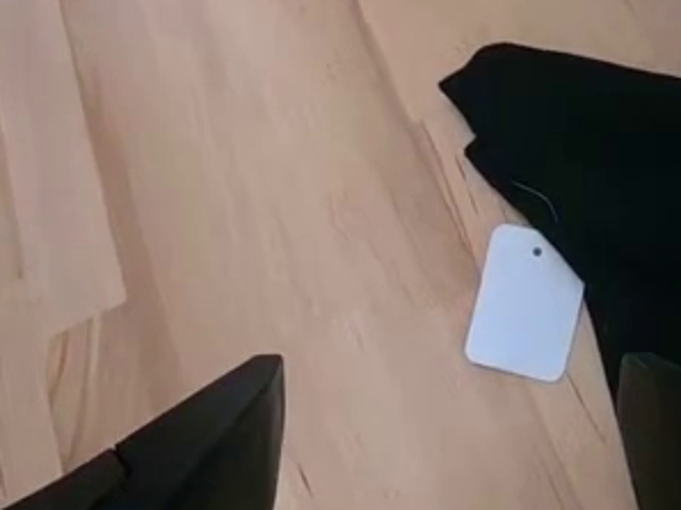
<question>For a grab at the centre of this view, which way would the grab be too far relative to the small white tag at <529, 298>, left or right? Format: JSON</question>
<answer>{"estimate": "left"}</answer>
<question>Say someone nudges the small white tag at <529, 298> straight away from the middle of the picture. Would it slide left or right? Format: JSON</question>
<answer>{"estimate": "right"}</answer>
